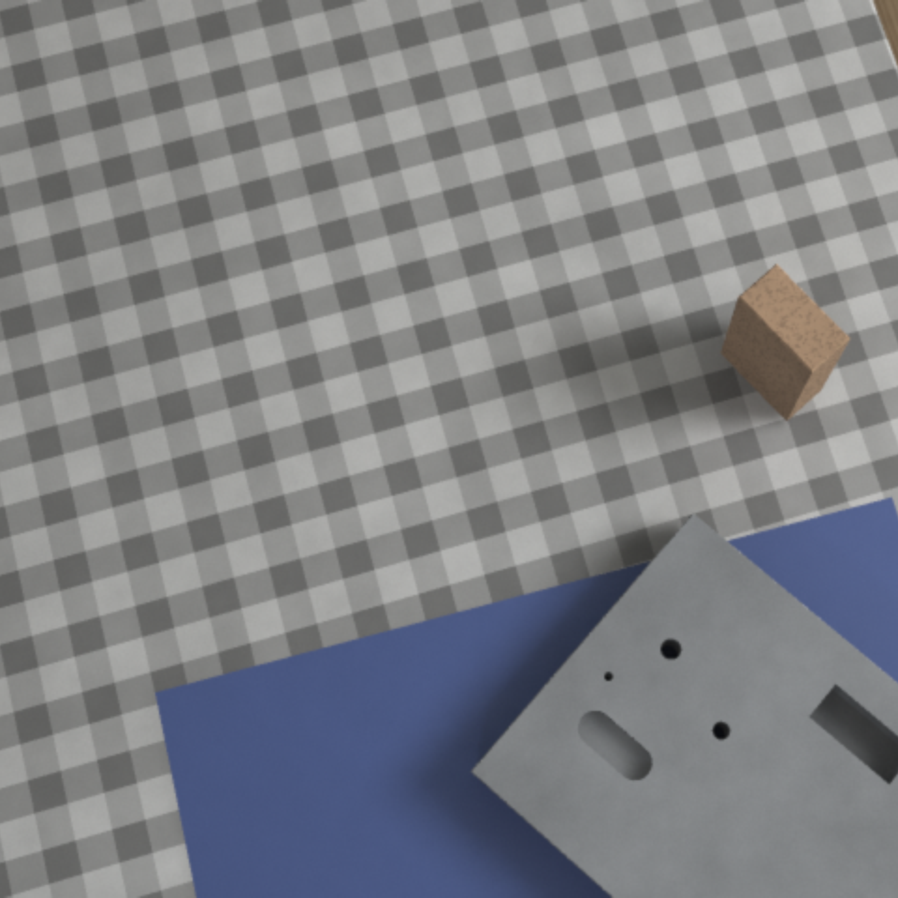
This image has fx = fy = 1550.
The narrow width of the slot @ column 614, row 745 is 1.5 centimeters.
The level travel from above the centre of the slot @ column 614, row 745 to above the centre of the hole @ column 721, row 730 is 4.7 centimeters.
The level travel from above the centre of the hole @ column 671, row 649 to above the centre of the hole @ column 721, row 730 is 4.1 centimeters.
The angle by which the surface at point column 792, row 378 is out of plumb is 0 deg.
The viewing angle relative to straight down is 15 deg.
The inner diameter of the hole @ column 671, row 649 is 0.9 centimeters.
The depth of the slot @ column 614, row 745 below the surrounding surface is 0.6 centimeters.
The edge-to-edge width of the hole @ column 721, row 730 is 0.8 centimeters.
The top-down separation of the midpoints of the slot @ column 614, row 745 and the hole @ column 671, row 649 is 4.8 centimeters.
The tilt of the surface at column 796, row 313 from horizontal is 0 deg.
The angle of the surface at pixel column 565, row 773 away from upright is 90 deg.
